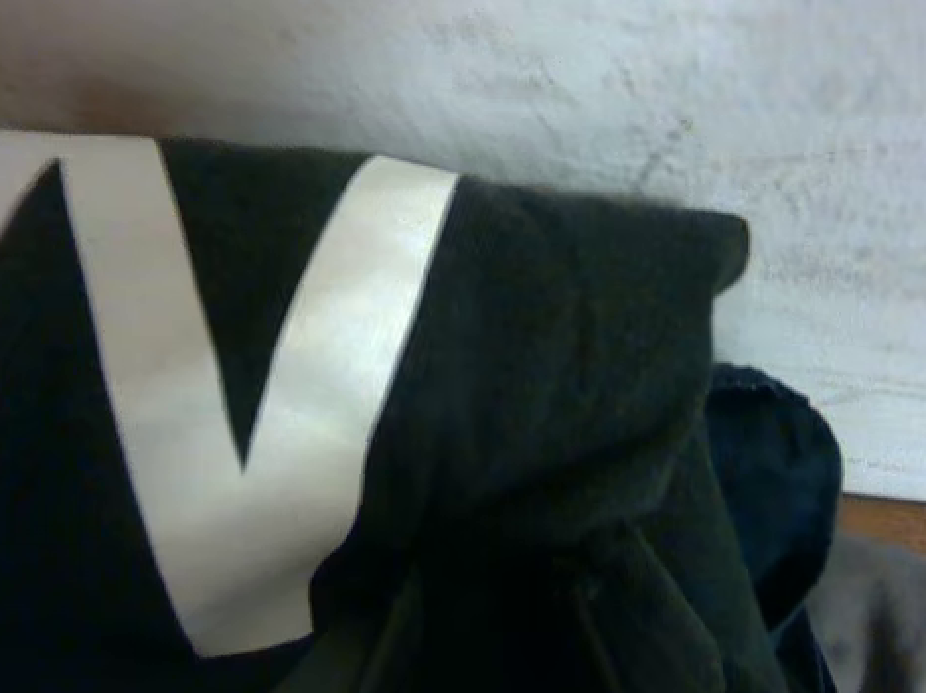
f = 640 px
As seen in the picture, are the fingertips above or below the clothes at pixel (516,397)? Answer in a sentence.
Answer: The fingertips appear below the clothes at pixel (516,397) in the picture.
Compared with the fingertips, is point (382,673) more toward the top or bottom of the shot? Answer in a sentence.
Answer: Point (382,673) is closer to the bottom edge than the fingertips.
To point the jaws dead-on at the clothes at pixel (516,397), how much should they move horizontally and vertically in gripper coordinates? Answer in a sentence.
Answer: In the gripper's frame, pointing the fingers straight at the clothes at pixel (516,397) calls for a shift of 0.4 centimetres to the right and 2.7 centimetres up.
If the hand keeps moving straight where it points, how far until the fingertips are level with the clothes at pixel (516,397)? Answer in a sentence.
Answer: Moving straight along its axis, the tool tip reaches the level of the clothes at pixel (516,397) after 0.8 centimetres.
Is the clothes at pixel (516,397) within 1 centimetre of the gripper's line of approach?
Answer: no
